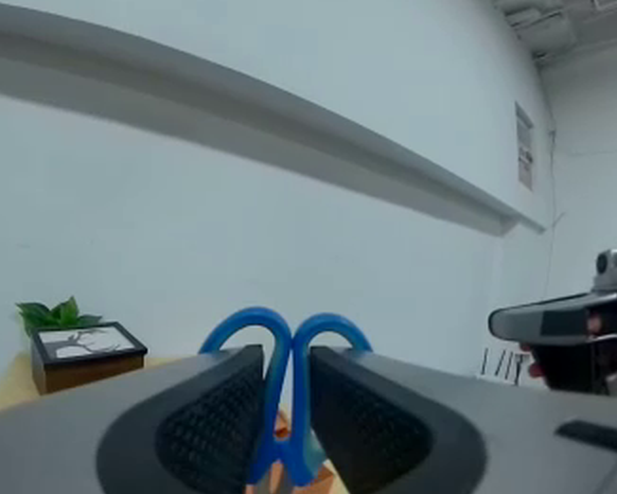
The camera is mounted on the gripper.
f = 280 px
(1) How distant is pixel 38,59 from pixel 379,167?
Options: 742 mm | 1167 mm
Solution: 1167 mm
(2) Would pixel 354,197 be farther from the viewpoint than pixel 371,407?
Options: Yes | No
Solution: Yes
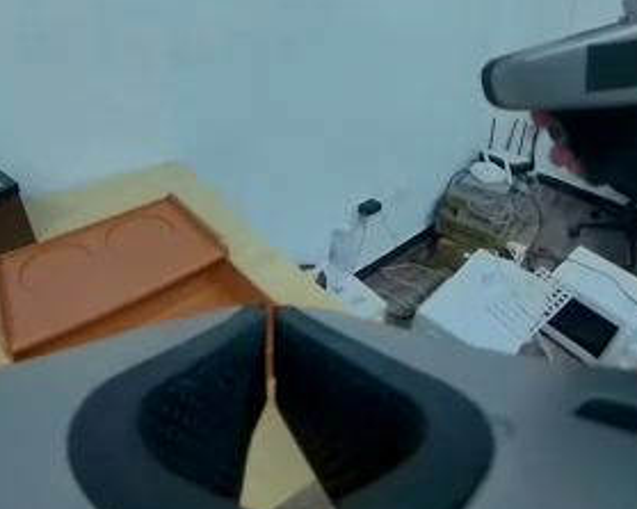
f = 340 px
(3) How distant is pixel 211,37 from pixel 526,133?
Options: 3609 mm | 1856 mm
Solution: 1856 mm
(4) Would pixel 526,133 be farther from the viewpoint than pixel 263,12?
Options: Yes | No
Solution: Yes
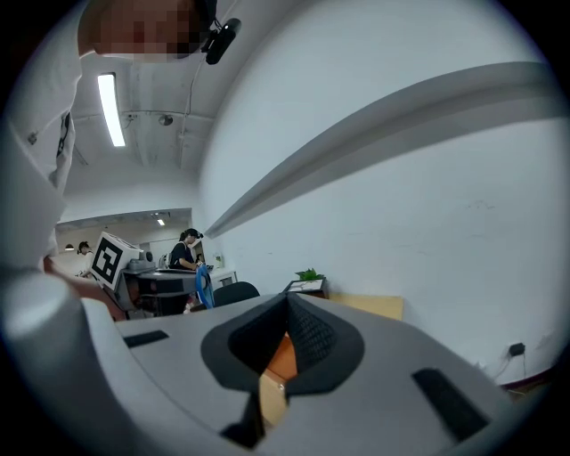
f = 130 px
(5) How distant is pixel 240,299 from pixel 362,175?
Options: 1932 mm | 4600 mm | 2981 mm | 1252 mm
Solution: 1252 mm
(6) Would pixel 321,284 be farther from the viewpoint than pixel 376,198?
Options: Yes | No
Solution: Yes
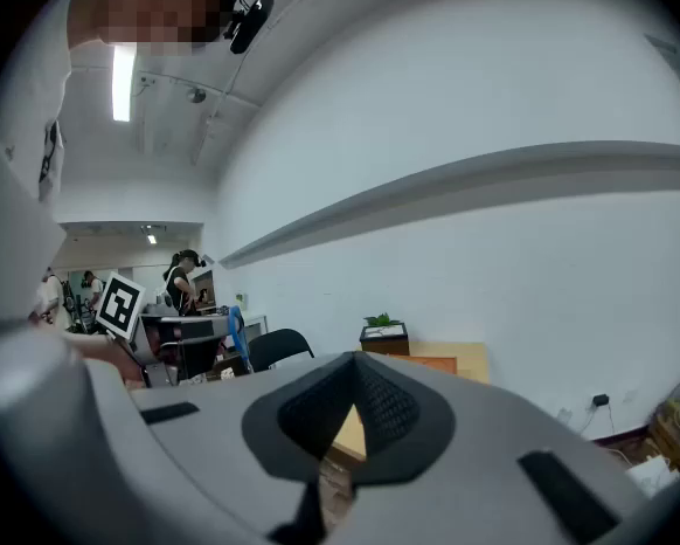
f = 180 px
(7) How distant is pixel 207,237 from pixel 441,344?
Options: 1407 mm | 3577 mm | 2244 mm | 5703 mm
Solution: 3577 mm
(8) Would pixel 207,237 be farther from the viewpoint than pixel 236,186?
Options: Yes | No
Solution: Yes
